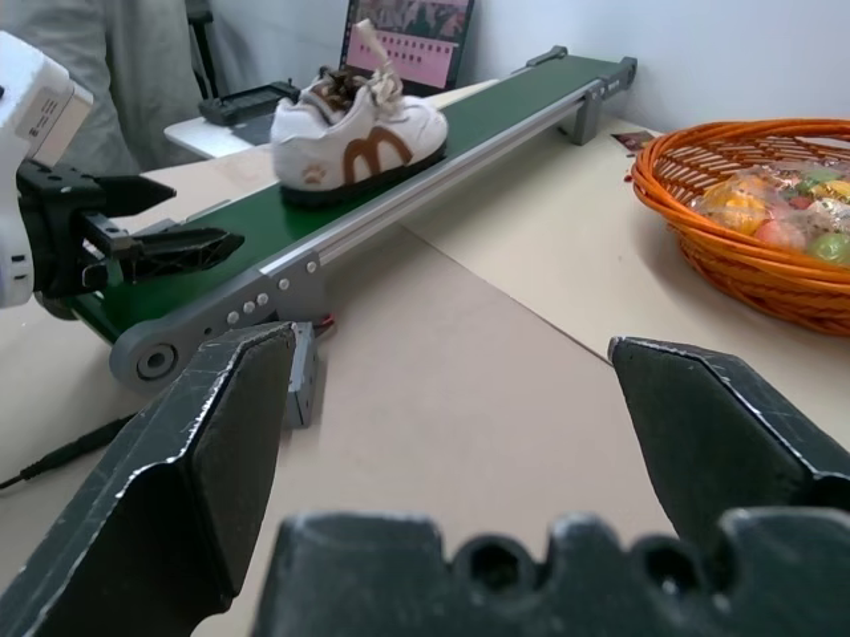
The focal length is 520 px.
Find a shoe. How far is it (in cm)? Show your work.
Pixel: (355, 136)
Edge pixels: (280, 186), (402, 89)
Size in the image = √((402 − 280)² + (186 − 89)²) = 156 px
Real size ≈ 11.0 cm
Depth = focal length × real size / size in the image = 520 × 11.0 / 156 = 36.7 cm
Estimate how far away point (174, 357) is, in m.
0.270
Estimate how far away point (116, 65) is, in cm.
94.1
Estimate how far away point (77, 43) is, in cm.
84.0
